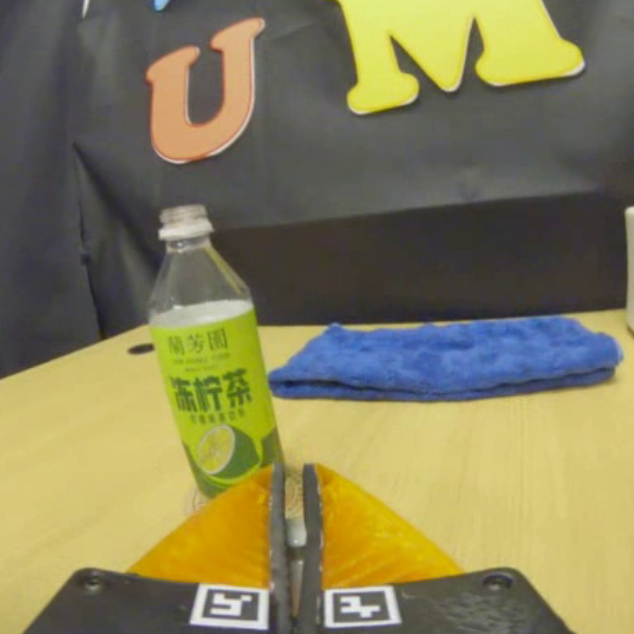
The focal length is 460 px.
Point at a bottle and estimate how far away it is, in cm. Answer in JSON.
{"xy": [200, 301], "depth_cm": 21.9}
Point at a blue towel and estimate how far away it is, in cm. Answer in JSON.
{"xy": [469, 360], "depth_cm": 40.4}
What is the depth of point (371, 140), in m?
0.592
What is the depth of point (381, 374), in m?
0.417
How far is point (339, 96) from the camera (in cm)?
60.8
